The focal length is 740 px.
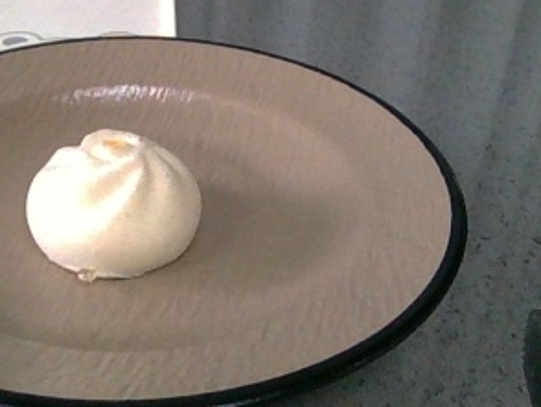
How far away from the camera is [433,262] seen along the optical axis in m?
0.22

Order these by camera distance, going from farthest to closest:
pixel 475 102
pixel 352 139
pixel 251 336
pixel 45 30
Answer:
pixel 45 30
pixel 475 102
pixel 352 139
pixel 251 336

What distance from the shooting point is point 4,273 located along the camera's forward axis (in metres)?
0.25

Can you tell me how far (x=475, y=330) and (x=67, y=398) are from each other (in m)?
0.16

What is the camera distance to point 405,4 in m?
0.58

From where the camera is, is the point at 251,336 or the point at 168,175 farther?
the point at 168,175

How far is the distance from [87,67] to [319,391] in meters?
0.18

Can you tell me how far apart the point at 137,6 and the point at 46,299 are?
0.34 meters

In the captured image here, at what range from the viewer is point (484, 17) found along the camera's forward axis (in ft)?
1.87

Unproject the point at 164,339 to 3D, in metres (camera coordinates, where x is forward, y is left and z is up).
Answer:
(0.228, 0.033, -0.042)

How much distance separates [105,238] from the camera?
0.23 metres

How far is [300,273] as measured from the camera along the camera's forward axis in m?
0.25

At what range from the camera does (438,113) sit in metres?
0.42

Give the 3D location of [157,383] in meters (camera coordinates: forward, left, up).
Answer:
(0.174, 0.027, -0.043)

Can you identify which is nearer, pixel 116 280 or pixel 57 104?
pixel 116 280

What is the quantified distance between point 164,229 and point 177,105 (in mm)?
107

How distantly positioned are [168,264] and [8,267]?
2.23 inches

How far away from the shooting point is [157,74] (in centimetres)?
33.0

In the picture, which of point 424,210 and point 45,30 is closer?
point 424,210

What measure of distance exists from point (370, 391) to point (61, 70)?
189 mm

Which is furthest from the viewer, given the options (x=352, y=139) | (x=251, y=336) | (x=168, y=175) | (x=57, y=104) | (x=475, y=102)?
(x=475, y=102)

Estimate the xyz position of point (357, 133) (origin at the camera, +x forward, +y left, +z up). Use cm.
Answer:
(29.1, -3.3, 2.7)

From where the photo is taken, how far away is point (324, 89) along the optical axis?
31.3 cm
